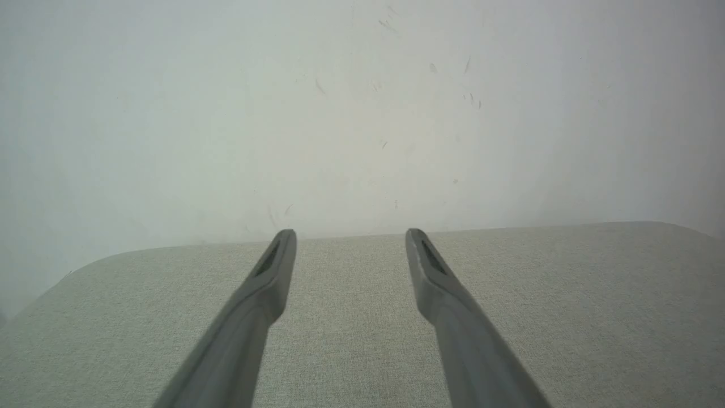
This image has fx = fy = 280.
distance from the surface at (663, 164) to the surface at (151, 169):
42.7 inches
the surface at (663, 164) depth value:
23.7 inches
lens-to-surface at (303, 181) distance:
21.7 inches
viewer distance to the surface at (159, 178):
20.6 inches
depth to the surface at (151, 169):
20.3 inches
